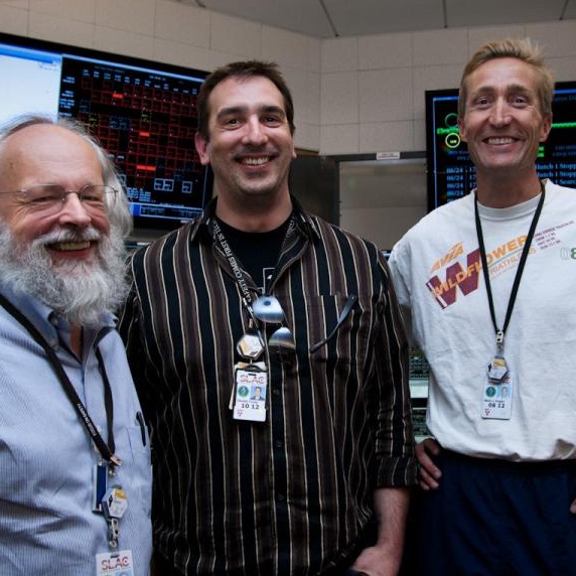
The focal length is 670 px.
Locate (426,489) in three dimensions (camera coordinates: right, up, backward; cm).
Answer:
(33, -48, -159)

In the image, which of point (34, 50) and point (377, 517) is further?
point (34, 50)

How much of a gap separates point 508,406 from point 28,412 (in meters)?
1.01

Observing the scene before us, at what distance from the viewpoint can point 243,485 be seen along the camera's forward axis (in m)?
1.38

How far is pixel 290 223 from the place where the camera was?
1.64m

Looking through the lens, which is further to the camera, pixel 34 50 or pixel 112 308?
pixel 34 50

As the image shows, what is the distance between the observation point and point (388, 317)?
1.63 m

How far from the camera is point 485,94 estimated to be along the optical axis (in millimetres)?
1696

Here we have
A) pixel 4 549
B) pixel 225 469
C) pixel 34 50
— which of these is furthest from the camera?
pixel 34 50

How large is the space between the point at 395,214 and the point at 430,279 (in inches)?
117

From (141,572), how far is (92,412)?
0.31 m

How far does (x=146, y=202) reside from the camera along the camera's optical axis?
128 inches

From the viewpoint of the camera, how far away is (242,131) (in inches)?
63.2

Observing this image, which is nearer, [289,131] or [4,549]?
[4,549]

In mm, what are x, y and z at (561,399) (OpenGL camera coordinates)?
(603, -245, -1467)

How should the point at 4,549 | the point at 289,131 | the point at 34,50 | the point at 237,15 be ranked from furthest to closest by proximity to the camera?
the point at 237,15 > the point at 34,50 > the point at 289,131 > the point at 4,549

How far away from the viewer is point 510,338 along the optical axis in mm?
1552

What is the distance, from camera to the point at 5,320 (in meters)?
1.20

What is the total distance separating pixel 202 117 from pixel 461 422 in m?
1.00

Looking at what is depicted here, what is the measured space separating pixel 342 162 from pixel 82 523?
10.2 ft

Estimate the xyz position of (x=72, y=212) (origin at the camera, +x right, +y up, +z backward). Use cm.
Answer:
(-43, 15, -134)

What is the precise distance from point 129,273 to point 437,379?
2.59 ft

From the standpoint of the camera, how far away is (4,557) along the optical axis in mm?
1070
